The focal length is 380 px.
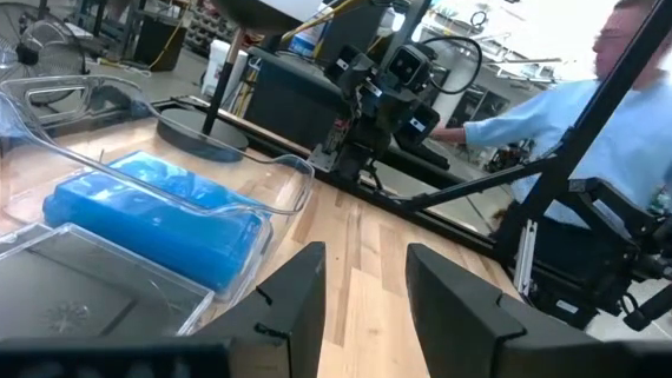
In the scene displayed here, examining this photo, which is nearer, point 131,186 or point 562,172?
point 131,186

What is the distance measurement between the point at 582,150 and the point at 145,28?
12.241ft

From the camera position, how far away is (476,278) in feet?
0.271

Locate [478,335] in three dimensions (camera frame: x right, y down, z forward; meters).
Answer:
(0.024, 0.025, 0.065)

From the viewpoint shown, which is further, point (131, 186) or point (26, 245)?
point (131, 186)

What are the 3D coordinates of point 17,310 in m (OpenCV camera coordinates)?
(-0.180, 0.069, 0.212)

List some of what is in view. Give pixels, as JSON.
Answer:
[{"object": "light blue shirt", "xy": [567, 118]}]

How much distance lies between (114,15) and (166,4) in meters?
0.508

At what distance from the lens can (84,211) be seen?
0.958ft

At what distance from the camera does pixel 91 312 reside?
0.754 ft

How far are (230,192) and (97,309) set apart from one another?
0.180 metres

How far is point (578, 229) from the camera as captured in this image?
0.767 meters

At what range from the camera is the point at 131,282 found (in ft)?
0.855

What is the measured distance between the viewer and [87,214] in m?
0.292

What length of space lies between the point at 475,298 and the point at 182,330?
8.70 inches

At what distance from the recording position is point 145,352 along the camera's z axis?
35mm

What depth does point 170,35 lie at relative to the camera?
3.557 metres

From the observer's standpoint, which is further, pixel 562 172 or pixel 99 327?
pixel 562 172
